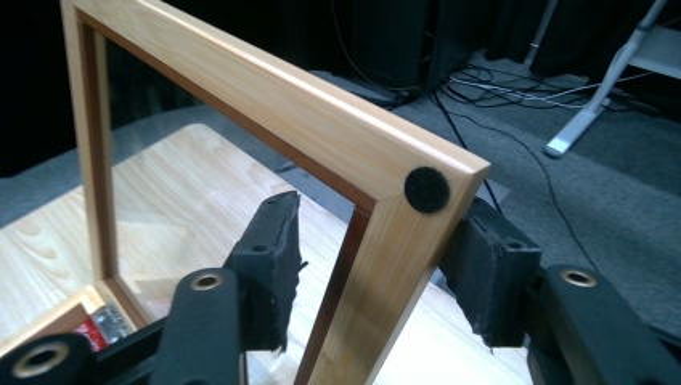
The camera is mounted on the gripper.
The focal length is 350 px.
the spot at pixel x=381, y=235 distance to camera: 0.08 meters
the spot at pixel x=272, y=300 to the spot at pixel x=548, y=243 dist: 1.28 meters
measured depth of the spot at pixel x=570, y=135: 1.42 meters
